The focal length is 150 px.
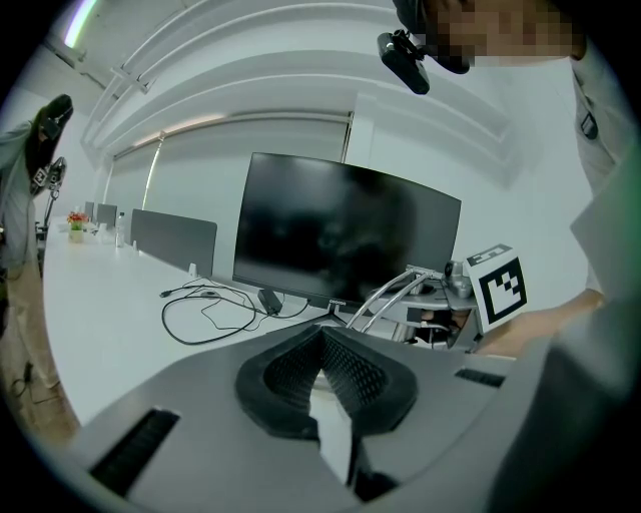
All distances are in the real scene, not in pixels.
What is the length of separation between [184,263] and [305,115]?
1.07 metres

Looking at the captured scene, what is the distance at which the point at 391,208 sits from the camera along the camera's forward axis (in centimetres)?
35.6

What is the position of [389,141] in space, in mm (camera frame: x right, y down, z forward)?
(306, -513, 555)

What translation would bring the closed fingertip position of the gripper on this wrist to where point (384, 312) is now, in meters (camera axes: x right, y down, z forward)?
(0.065, 0.013, 0.052)

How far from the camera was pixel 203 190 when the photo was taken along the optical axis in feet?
2.80

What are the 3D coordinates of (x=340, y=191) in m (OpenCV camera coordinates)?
(0.046, -0.157, 0.356)

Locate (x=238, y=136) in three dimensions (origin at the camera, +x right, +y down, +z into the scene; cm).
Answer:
(-56.4, -81.3, 80.2)

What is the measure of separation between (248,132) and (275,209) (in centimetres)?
90.6

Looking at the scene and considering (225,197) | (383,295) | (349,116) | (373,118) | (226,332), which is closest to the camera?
(383,295)

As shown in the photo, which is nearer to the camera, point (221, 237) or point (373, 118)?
point (373, 118)

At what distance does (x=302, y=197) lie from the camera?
361 millimetres

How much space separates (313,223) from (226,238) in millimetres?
755

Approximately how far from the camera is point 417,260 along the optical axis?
37.1 centimetres

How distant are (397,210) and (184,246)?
86.4 centimetres

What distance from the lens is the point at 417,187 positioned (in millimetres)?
344

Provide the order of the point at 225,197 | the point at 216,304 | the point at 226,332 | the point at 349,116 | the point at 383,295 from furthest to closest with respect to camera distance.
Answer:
1. the point at 225,197
2. the point at 349,116
3. the point at 216,304
4. the point at 226,332
5. the point at 383,295

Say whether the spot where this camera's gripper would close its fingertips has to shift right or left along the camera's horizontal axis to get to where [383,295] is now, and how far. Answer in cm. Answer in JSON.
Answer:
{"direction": "right", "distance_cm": 7.3}

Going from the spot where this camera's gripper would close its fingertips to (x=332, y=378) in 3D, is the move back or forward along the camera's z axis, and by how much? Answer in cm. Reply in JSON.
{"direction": "back", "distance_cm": 2.1}

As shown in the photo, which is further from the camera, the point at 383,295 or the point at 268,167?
the point at 268,167

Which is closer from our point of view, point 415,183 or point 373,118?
point 415,183

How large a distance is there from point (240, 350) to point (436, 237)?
47.6cm

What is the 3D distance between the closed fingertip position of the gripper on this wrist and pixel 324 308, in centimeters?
42.7

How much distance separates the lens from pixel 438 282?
7.23 inches

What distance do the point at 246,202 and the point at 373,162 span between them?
531 millimetres

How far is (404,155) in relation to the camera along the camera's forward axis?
0.56 m

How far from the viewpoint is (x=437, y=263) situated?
1.214ft

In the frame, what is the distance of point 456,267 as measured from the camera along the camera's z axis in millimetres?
155
